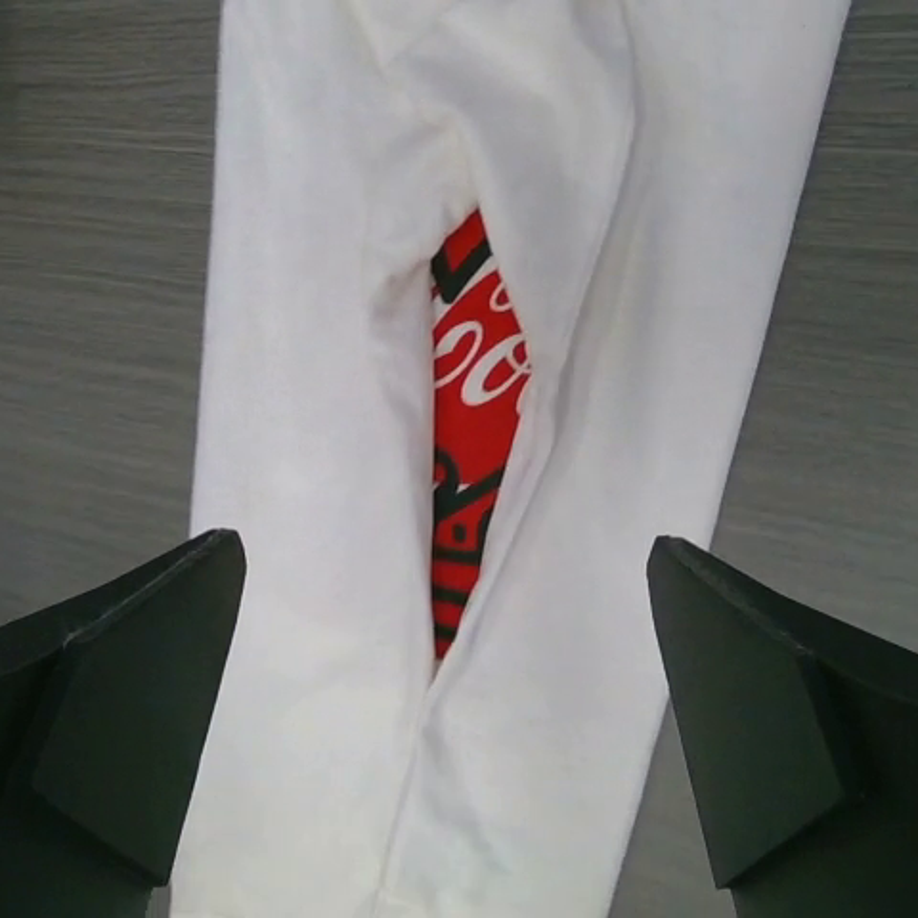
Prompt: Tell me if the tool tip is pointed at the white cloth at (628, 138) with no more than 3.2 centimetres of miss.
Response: no

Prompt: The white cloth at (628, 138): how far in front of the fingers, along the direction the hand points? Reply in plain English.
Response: 18.9 centimetres or so.

